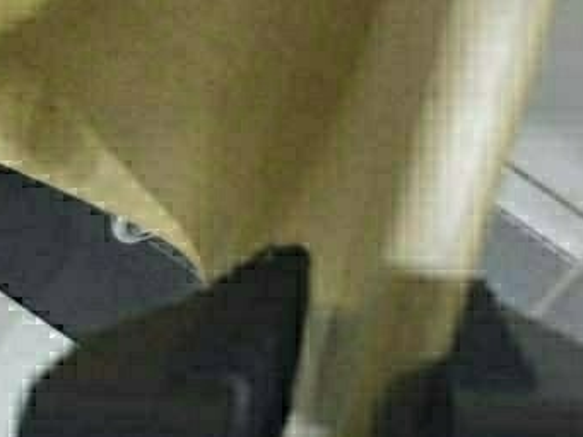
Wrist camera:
What's the depth of the spot at pixel 182,279 in this frame? No need to be exact.
1.06m
What's the depth of the spot at pixel 62,277 in this frame? No need to be exact.
1.09m
What's the depth of the spot at pixel 106,311 in this frame? No need to be exact.
1.09m
What's the depth of the spot at pixel 508,229 in this frame? No need to be exact.
0.90m
What's the depth of the spot at pixel 96,256 in this frame? No need to be exact.
1.08m
What's the depth of the spot at pixel 578,77 in this frame? No need to be exact.
0.82m
Length of the straight line joining the spot at pixel 578,77 and the spot at pixel 182,279? No need to be exact.
0.43m
